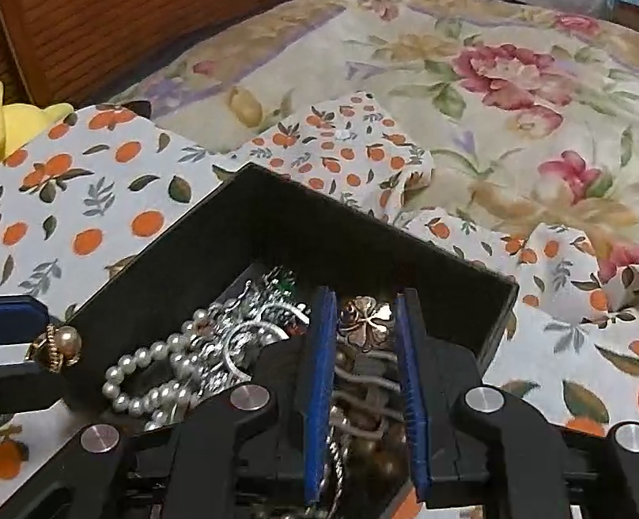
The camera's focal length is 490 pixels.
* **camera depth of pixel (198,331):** 209 millimeters
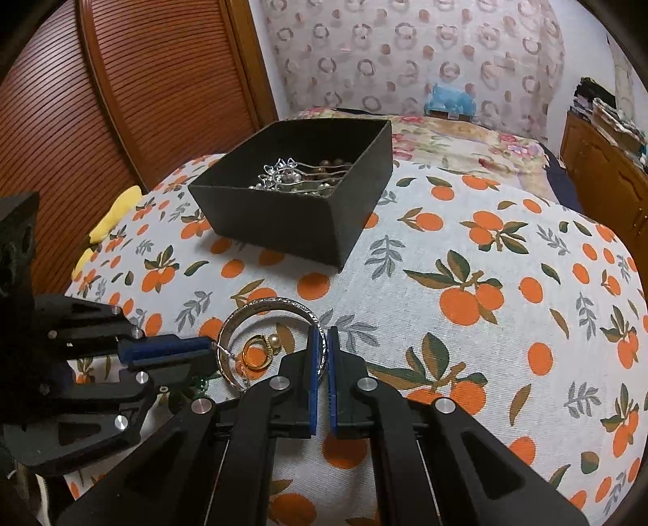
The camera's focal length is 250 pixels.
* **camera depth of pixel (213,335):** 149 millimeters
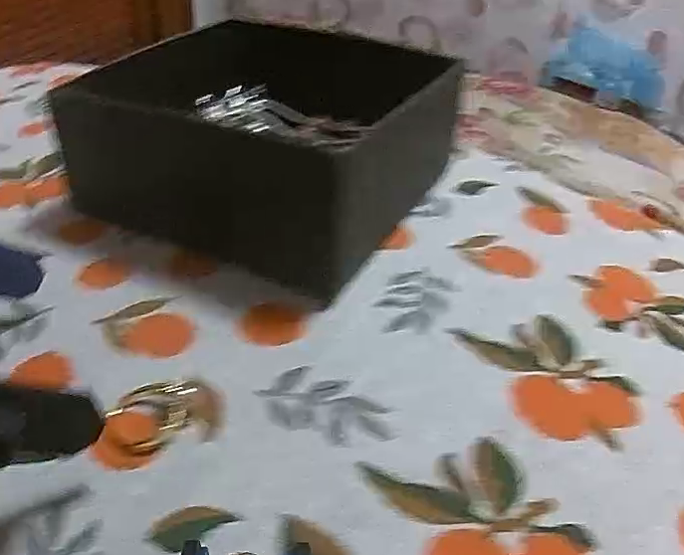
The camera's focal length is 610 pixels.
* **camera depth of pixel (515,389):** 183 millimeters
